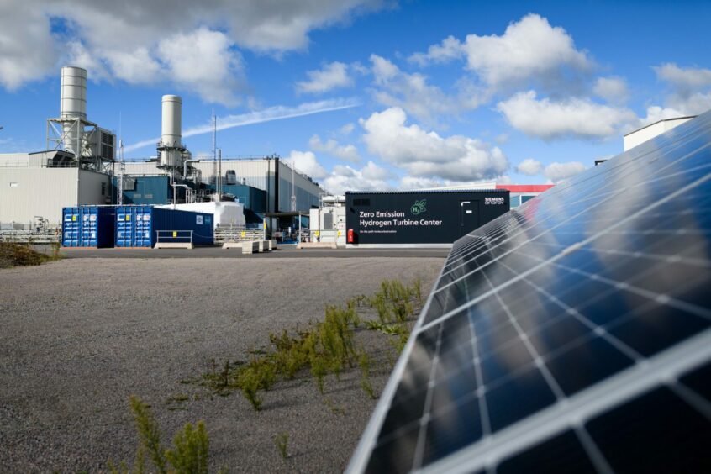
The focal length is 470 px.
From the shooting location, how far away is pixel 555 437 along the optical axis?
1.10m

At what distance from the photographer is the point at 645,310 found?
1.41 metres

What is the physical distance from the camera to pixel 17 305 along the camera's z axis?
10.8 meters

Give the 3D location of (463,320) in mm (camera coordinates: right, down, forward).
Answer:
(622, 482, 2697)

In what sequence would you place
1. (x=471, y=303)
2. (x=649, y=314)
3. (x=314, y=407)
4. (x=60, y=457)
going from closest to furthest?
(x=649, y=314) → (x=471, y=303) → (x=60, y=457) → (x=314, y=407)

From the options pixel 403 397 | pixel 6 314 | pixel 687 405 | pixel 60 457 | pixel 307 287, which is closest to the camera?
pixel 687 405

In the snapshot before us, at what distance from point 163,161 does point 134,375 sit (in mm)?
64286

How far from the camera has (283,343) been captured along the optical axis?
7109 mm

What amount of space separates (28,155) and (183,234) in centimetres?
4265

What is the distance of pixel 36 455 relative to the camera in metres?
4.05

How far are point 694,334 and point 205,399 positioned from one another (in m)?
5.22

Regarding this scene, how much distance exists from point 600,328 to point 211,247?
4103cm

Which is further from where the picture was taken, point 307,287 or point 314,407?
point 307,287

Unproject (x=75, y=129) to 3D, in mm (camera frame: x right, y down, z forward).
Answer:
(-36405, -13918, 60781)

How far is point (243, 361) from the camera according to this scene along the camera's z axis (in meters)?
6.75

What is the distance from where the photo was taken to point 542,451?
3.59 feet

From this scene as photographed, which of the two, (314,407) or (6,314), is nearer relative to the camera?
(314,407)

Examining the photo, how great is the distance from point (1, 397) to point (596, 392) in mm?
6371

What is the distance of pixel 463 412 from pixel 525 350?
397 mm

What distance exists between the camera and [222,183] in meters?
72.4

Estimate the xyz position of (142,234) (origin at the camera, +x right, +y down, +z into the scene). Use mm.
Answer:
(-18168, -251, 39906)

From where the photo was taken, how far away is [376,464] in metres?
1.42

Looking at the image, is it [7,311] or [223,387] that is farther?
[7,311]
